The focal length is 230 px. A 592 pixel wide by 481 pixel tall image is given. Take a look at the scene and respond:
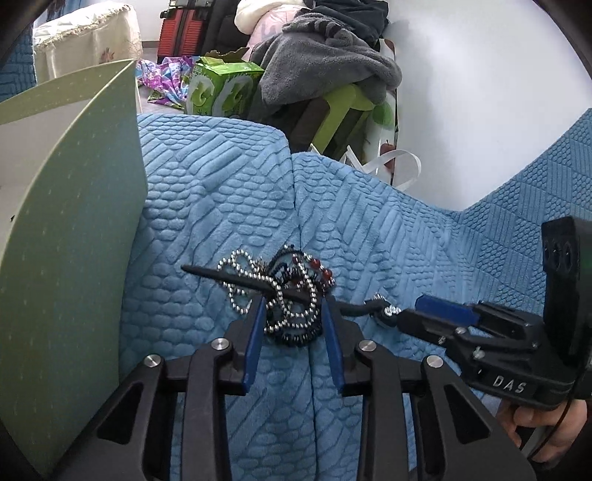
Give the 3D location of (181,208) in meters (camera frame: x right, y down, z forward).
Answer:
(-0.086, -0.027, 0.158)

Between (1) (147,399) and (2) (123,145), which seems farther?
(2) (123,145)

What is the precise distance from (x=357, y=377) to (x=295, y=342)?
0.079m

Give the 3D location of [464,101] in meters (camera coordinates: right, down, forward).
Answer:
(0.450, -0.376, 0.378)

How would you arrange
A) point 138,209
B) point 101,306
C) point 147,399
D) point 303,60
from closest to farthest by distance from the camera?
point 147,399 → point 101,306 → point 138,209 → point 303,60

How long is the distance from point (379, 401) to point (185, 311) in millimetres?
120

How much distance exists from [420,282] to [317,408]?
0.596ft

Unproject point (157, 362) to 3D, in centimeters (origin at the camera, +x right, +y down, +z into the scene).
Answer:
(-4.9, 4.2, 6.2)

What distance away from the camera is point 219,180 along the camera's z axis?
0.181 meters

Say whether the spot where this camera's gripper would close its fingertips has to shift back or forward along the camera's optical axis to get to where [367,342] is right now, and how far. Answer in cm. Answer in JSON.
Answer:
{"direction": "back", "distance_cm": 5.2}

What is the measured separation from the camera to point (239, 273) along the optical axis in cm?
14.8

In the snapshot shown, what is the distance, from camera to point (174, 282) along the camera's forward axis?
13.3 cm

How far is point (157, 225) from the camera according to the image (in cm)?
14.5

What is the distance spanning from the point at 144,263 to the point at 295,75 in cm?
49.5

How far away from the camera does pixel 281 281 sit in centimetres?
14.9

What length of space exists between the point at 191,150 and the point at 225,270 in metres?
0.125

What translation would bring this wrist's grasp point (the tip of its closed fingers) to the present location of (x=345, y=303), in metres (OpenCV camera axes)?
(0.038, 0.008, 0.025)

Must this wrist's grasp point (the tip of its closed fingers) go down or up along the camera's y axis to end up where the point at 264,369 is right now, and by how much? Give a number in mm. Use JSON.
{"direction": "down", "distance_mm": 44}

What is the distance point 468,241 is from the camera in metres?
0.336

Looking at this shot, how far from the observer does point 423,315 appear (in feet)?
0.425

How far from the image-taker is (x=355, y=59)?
1.131ft

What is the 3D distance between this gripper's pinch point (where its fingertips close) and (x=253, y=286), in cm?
2.6

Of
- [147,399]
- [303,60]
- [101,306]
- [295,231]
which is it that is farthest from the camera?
[303,60]

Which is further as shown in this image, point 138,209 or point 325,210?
point 325,210

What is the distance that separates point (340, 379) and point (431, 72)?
800 millimetres

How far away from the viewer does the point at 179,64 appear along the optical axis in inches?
30.59

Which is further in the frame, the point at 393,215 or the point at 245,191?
the point at 393,215
